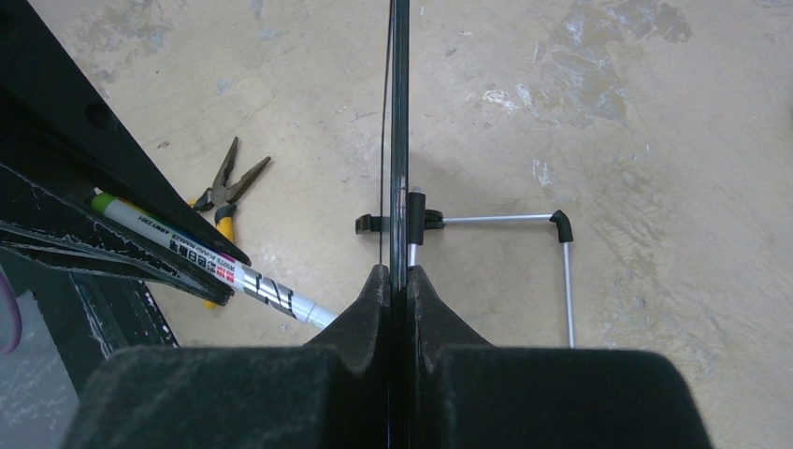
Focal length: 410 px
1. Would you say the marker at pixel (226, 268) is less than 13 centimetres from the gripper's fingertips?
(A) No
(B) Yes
(B)
